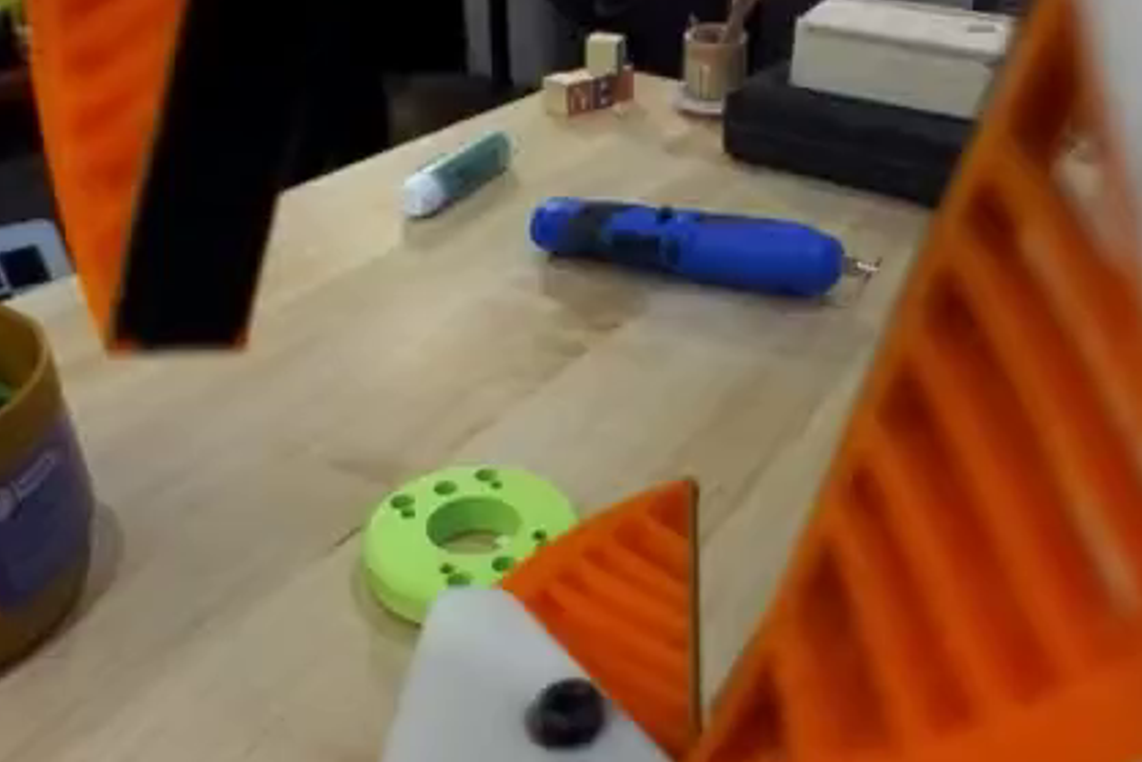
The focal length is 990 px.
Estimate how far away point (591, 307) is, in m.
0.616
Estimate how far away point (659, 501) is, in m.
0.154
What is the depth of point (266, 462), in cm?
47.1
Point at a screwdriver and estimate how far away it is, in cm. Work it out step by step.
Pixel: (719, 249)
Edges: (530, 229), (872, 267)
Apparent span = √((872 − 530)² + (267 − 229)²) = 344 px
Real span ≈ 23.3 cm
Depth = focal length × real span ÷ apparent span = 990 × 23.3 ÷ 344 = 67.1 cm
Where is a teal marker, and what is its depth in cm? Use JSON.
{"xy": [460, 170], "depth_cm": 73.7}
